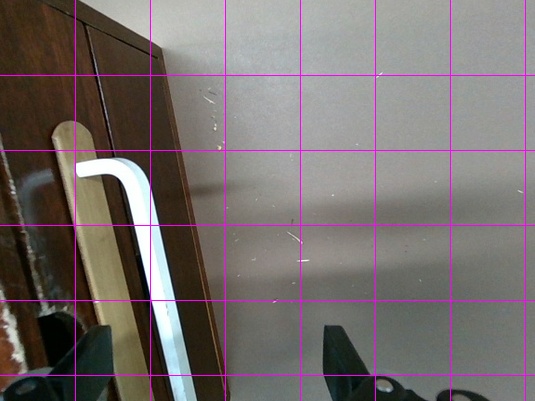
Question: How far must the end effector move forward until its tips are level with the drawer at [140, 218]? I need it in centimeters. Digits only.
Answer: 1.2

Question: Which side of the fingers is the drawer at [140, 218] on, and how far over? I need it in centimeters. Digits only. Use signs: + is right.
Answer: -3.7

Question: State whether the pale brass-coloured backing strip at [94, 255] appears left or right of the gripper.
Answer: left

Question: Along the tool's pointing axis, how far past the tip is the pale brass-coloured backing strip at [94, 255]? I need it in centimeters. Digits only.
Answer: 0.8

